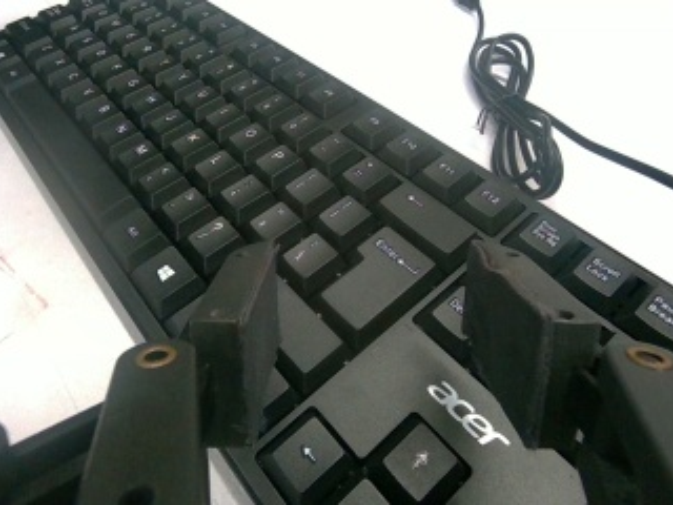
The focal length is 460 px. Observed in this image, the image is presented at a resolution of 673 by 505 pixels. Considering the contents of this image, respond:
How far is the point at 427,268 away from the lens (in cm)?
14.0

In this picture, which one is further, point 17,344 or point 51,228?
point 51,228

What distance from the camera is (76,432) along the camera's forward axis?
0.205 ft

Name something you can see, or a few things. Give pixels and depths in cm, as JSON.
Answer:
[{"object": "keyboard", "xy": [202, 158], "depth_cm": 18.0}]

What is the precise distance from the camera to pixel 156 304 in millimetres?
140

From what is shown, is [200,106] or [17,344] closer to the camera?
[17,344]

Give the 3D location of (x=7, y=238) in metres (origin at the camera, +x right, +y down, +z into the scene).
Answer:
(-0.133, -0.006, 0.182)

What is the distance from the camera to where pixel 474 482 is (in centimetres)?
10.8

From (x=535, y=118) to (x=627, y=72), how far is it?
0.315ft

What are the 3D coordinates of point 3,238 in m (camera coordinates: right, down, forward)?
(-0.135, -0.006, 0.182)

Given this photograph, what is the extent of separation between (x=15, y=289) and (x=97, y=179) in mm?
50

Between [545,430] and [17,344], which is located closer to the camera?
[545,430]

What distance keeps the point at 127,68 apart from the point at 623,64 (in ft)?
0.849

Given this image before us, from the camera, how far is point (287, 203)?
164 millimetres

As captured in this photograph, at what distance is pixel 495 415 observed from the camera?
0.385ft

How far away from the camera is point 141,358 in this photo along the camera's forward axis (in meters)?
0.067

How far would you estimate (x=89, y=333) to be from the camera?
0.507ft

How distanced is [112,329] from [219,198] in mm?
58
